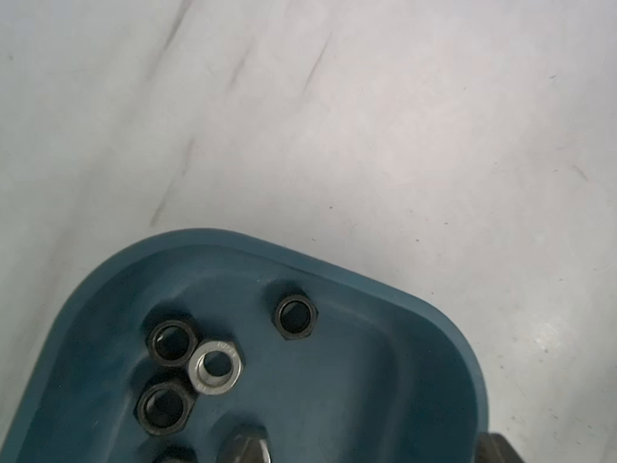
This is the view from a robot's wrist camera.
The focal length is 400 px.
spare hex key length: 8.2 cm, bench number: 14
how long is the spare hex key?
The spare hex key is 8.2 cm long.
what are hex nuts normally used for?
Fastening parts together with bolts
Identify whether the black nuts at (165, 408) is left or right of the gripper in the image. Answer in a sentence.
In the photo, the black nuts at (165, 408) is found to the left of the gripper.
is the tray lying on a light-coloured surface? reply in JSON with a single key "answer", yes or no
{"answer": "yes"}
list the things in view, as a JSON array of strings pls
["blue tray", "hex nuts", "pale surface"]
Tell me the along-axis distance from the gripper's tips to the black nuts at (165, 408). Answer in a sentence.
To be level with the black nuts at (165, 408), the gripper must still advance 7 cm.
